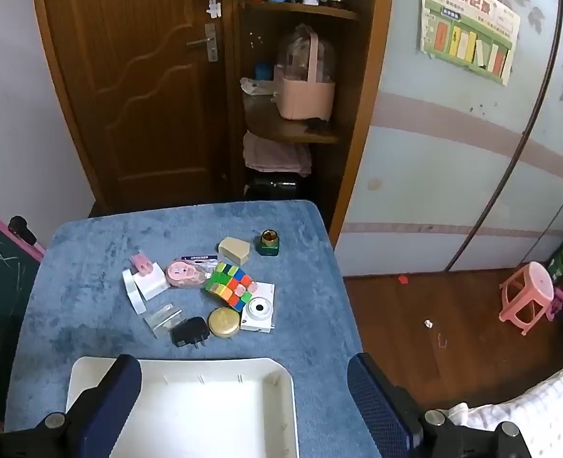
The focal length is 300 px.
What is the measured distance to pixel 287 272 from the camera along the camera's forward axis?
0.560m

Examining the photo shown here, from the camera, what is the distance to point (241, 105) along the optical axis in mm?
1324

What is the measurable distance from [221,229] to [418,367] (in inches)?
40.69

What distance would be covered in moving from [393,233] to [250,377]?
38.25 inches

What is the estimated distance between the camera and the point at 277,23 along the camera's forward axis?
3.472ft

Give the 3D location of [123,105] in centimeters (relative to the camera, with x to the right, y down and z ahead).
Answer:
(-73.6, -63.6, 121.5)

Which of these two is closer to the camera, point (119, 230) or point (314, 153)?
point (119, 230)

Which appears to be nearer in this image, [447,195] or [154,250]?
[154,250]

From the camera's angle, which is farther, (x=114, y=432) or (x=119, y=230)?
(x=119, y=230)

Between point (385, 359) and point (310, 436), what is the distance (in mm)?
881

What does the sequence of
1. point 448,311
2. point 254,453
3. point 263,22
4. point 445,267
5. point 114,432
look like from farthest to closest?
point 445,267, point 448,311, point 263,22, point 254,453, point 114,432

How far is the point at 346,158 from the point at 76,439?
3.021ft

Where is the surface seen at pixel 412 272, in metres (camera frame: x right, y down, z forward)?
(0.682, 0.203, 1.424)

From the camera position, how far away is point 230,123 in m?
1.384

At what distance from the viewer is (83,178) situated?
1.377 meters

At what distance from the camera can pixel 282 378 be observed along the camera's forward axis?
0.373 metres

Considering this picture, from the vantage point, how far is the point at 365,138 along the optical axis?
83.3cm

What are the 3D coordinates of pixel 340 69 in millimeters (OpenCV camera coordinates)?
(194, -500, 817)

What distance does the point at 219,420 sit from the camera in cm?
35.8

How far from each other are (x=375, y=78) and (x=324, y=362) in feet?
2.287

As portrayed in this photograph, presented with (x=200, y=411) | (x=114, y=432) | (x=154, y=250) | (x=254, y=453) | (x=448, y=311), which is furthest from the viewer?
(x=448, y=311)

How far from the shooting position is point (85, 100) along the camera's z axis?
1133 mm

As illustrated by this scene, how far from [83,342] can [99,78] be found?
1251 mm
